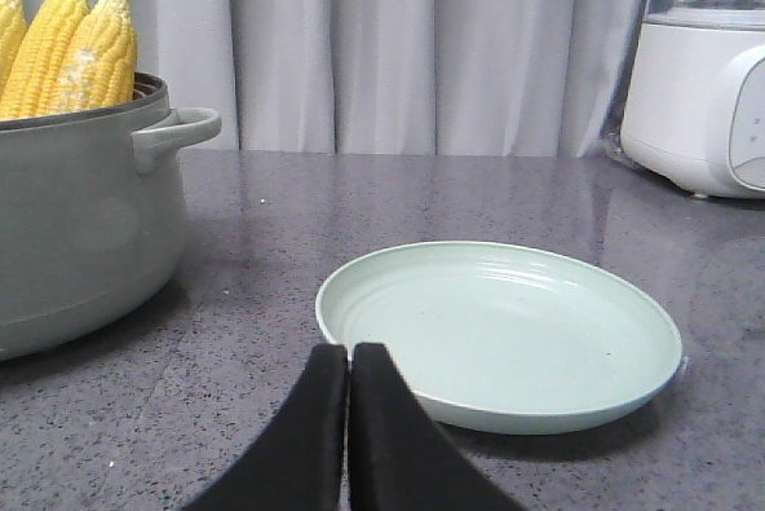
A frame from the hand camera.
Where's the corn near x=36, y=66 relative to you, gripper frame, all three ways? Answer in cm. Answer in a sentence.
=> Your fingertips get to the corn near x=36, y=66 if you move the hand 20.7 cm left, 1.8 cm up and 34.9 cm forward.
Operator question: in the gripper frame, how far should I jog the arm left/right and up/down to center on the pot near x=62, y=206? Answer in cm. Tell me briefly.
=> The gripper should go 14.2 cm left and 3.4 cm down.
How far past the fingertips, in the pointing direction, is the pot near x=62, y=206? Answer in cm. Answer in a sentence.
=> The approach depth from the fingertips to the pot near x=62, y=206 is about 20.8 cm.
